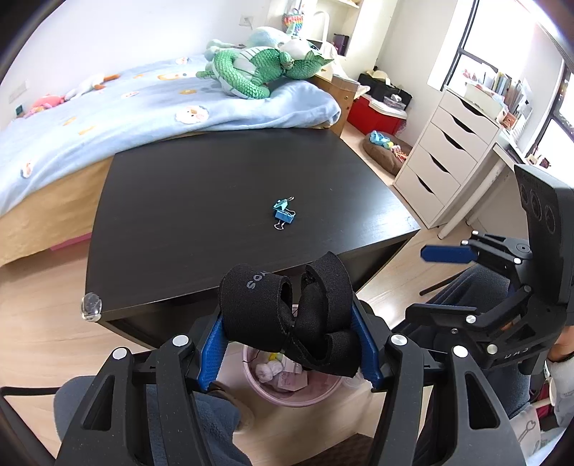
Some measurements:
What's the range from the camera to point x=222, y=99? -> 50.0 centimetres
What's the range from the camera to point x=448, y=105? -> 68.0 centimetres
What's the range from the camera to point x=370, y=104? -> 135.0 centimetres
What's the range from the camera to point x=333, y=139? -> 54.8 centimetres
